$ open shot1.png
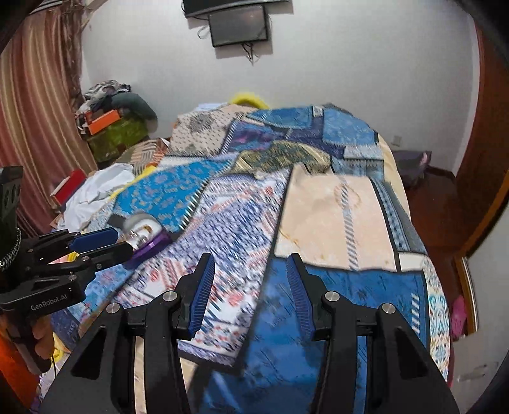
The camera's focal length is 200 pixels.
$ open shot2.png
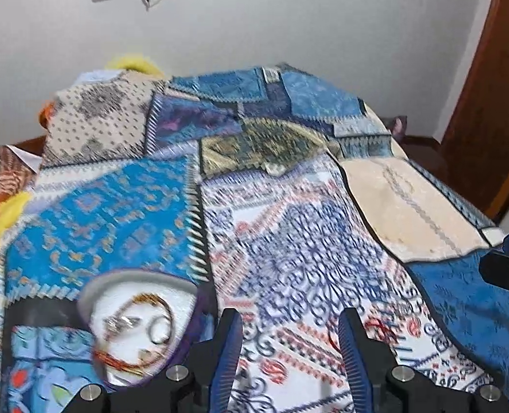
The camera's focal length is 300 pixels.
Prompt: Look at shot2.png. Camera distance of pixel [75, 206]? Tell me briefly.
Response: 297 millimeters.

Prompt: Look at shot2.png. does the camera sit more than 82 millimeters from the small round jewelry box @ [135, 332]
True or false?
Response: true

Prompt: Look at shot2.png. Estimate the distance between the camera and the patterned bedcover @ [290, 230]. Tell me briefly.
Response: Maybe 253 millimeters.

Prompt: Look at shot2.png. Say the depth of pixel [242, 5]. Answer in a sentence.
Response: The camera is 1188 millimeters from pixel [242, 5].

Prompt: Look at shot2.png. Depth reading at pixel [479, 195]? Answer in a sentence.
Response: I'd say 1566 millimeters.

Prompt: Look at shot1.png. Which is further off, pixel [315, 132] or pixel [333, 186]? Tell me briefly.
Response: Pixel [315, 132], I'd say.

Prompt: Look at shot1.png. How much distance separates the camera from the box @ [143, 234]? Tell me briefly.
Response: 288 millimeters, roughly.

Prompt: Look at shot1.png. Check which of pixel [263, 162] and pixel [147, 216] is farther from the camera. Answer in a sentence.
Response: I think pixel [263, 162].

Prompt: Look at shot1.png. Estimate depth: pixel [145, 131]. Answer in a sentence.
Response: That's 1614 millimeters.

